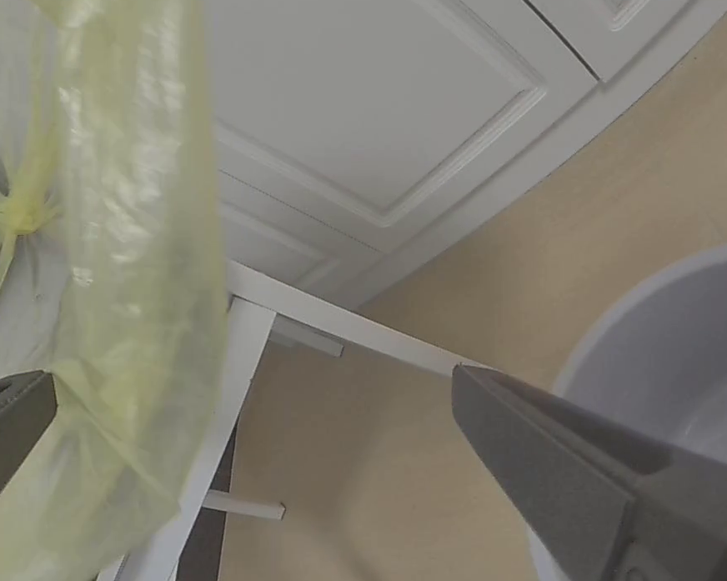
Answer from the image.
[INFO] line length the point at (543, 85) to the point at (375, 29) (mm): 226
[INFO] deeper object, the point at (352, 220) vs the point at (452, 57): point at (352, 220)
[INFO] how much farther the point at (408, 202) is than the point at (606, 353) (mm): 354
[INFO] foreground pick, the point at (375, 29) vs the point at (543, 85): point at (375, 29)
